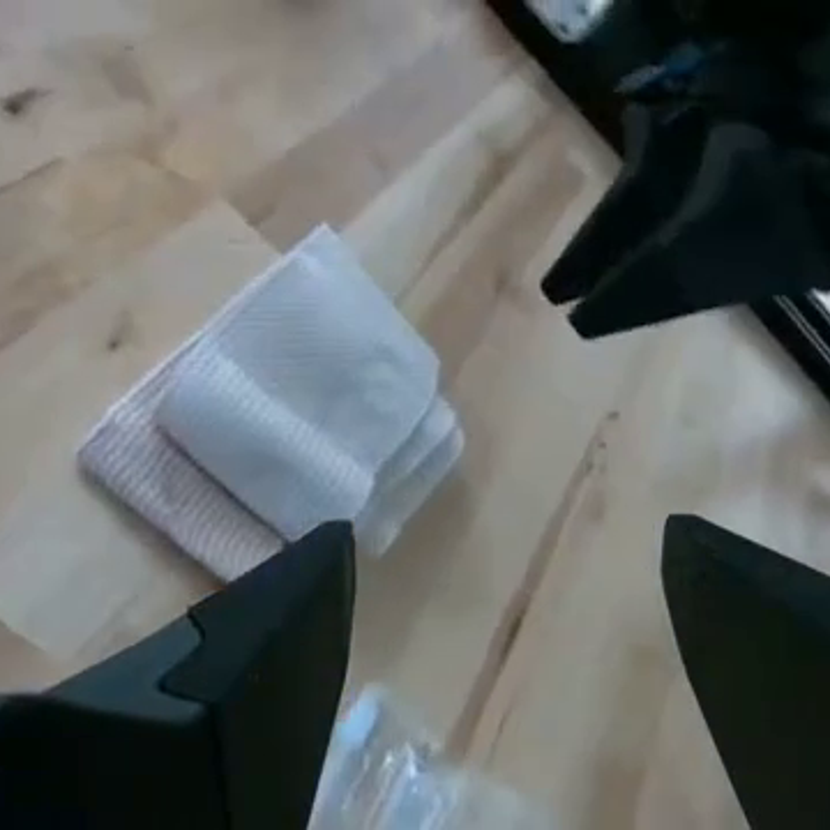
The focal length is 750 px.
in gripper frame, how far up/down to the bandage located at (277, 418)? down: 2.8 centimeters
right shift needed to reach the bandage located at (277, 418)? no
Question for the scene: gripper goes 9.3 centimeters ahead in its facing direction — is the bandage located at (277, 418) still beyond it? yes
